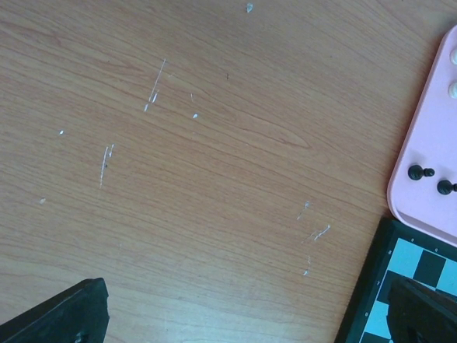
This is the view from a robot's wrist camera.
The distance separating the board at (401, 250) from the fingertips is 25 centimetres.
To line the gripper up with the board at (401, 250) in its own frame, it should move 15 centimetres to the right and 11 centimetres down.
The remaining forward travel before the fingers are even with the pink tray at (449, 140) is 24 centimetres.
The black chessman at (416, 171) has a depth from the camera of 30 centimetres.
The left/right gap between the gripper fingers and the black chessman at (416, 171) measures 17 centimetres to the right.
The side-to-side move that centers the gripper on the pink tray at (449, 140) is 21 centimetres to the right.
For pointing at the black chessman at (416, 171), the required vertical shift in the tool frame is down.
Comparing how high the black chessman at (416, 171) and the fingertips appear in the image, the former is higher.
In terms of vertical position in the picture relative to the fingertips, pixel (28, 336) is further down.
